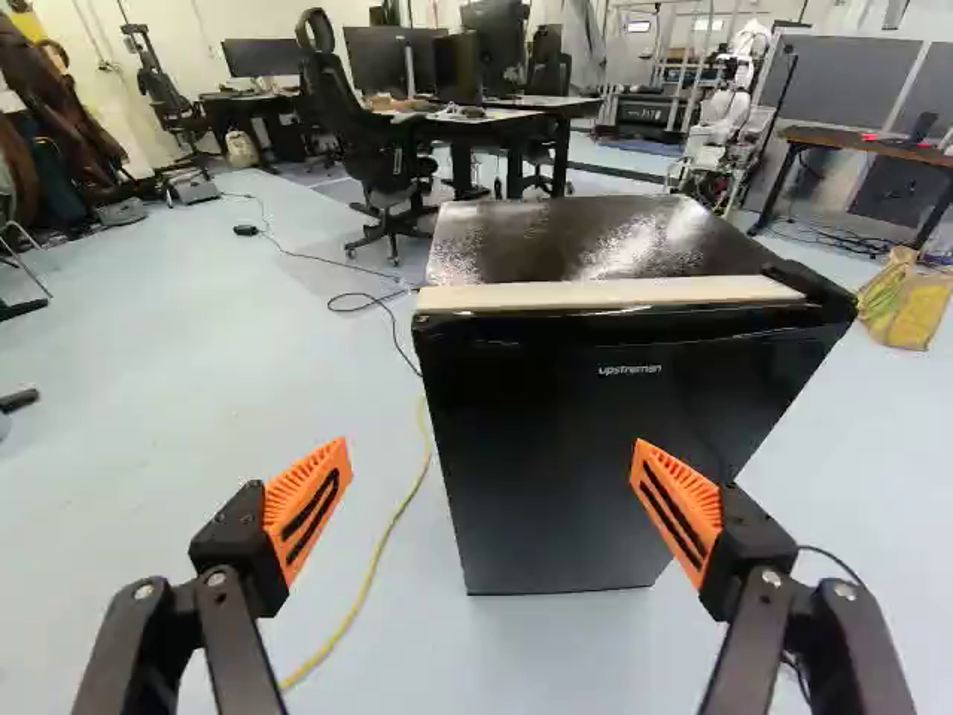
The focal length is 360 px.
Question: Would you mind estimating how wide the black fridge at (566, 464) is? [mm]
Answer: 453

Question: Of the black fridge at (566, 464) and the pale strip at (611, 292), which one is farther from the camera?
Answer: black fridge

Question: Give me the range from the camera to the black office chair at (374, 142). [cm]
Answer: 183.1

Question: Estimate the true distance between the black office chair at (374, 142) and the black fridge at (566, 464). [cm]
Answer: 200.5

